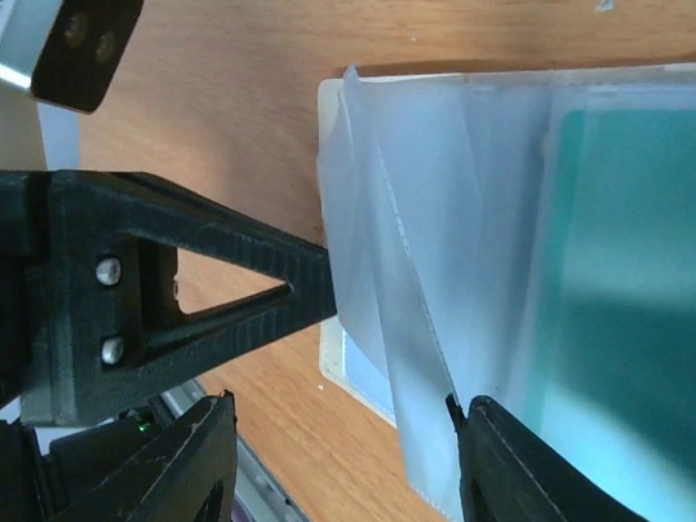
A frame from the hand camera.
### Give me the range from the camera to the point at (x=331, y=516).
approx. 0.205 metres

### Compare the point at (x=193, y=383) with the point at (x=666, y=18): which one is closer to the camera?
the point at (x=666, y=18)

### farther from camera: the point at (x=138, y=447) than the point at (x=289, y=518)? Answer yes or no.
yes

